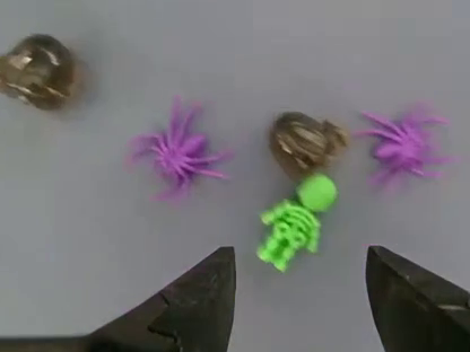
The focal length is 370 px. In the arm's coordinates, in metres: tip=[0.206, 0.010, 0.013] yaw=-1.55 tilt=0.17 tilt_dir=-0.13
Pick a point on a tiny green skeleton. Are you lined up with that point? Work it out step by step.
Tiny green skeleton: at (292, 219)
Going straight down, the gripper lands at: (298, 249)
Error right in the image ≈ -0.003 m
Error up in the image ≈ 0.010 m
Image right, in the arm's axes = (cos(yaw), sin(yaw)) = (cos(-1.55), sin(-1.55)) = (0.021, -1.000)
Image up, in the arm's axes = (-sin(yaw), cos(yaw)) = (1.000, 0.021)
Move = error right × image right + error up × image up = -0.003 × (0.021, -1.000) + 0.010 × (1.000, 0.021) = (0.010, 0.003) m
New position = tip + move = (0.206, 0.010) + (0.010, 0.003) = (0.216, 0.013) m
Distance to move = √(0.010² + 0.003²) = 0.010 m
Lined up (within 0.02 m)? 0.010 < 0.02, so yes
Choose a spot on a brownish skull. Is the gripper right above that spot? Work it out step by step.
Brownish skull: at (34, 75)
Going straight down, the gripper lands at: (298, 249)
Error right in the image ≈ -0.080 m
Error up in the image ≈ 0.055 m
Image right, in the arm's axes = (cos(yaw), sin(yaw)) = (cos(-1.55), sin(-1.55)) = (0.021, -1.000)
Image up, in the arm's axes = (-sin(yaw), cos(yaw)) = (1.000, 0.021)
Move = error right × image right + error up × image up = -0.080 × (0.021, -1.000) + 0.055 × (1.000, 0.021) = (0.053, 0.081) m
New position = tip + move = (0.206, 0.010) + (0.053, 0.081) = (0.259, 0.091) m
Distance to move = √(0.053² + 0.081²) = 0.097 m
Lined up (within 0.02 m)? 0.097 ≥ 0.02, so no
